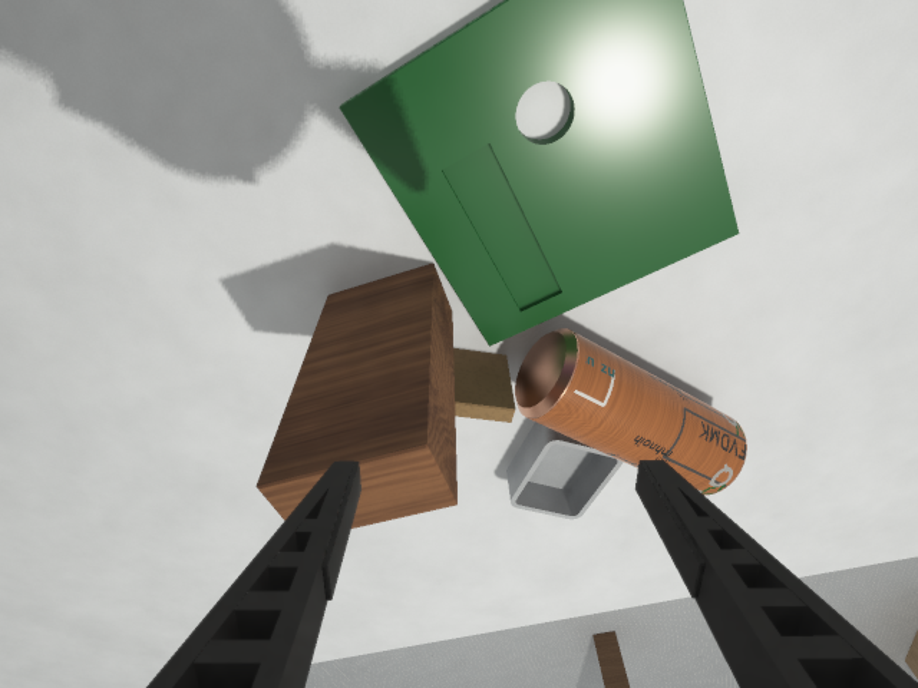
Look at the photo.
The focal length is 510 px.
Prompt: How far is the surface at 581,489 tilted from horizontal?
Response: About 89°.

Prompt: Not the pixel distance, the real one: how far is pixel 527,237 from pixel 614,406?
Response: About 9.7 centimeters.

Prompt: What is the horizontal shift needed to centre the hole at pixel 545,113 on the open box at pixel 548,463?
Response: About 22.0 centimeters.

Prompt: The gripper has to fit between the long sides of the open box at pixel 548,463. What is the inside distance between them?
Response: About 4.6 centimeters.

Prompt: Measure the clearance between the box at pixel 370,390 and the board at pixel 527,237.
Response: About 0.3 centimeters.

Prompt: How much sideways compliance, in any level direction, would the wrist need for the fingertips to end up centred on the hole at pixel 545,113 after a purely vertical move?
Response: About 5.6 centimeters.

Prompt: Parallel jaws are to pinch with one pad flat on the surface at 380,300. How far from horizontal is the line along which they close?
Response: About 0°.

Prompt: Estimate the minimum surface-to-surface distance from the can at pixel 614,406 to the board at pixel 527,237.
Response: About 0.7 centimeters.

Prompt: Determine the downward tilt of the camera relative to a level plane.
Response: About 55°.

